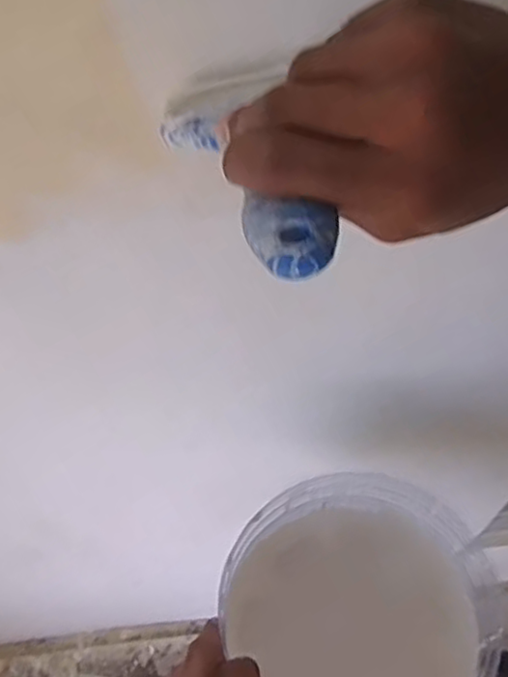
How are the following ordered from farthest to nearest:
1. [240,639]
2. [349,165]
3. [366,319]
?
1. [366,319]
2. [240,639]
3. [349,165]

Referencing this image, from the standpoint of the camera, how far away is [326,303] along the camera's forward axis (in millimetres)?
1026

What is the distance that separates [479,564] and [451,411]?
0.401m

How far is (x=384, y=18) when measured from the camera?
0.234 meters

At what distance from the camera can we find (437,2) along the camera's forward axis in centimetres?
23.1

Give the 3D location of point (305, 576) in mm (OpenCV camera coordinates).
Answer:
(61, 271, 753)

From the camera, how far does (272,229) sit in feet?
0.717

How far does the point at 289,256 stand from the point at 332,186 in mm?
33

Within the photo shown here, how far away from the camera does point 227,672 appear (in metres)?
0.512

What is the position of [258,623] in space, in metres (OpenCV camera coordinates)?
(0.007, 0.326, 0.759)

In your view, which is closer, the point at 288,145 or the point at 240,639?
the point at 288,145

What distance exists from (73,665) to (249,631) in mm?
1431

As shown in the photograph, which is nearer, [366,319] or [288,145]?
[288,145]

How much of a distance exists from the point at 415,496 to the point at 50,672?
1.703 m

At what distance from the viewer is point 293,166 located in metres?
0.226

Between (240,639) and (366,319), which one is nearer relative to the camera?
(240,639)

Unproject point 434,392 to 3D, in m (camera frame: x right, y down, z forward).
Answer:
(0.277, 0.081, 0.999)

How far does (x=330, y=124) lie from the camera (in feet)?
0.754

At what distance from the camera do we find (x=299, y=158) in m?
0.225

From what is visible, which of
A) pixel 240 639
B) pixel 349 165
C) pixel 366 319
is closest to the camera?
pixel 349 165

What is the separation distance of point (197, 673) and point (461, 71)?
46.3 centimetres

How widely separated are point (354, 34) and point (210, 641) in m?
0.476

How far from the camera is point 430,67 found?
217mm
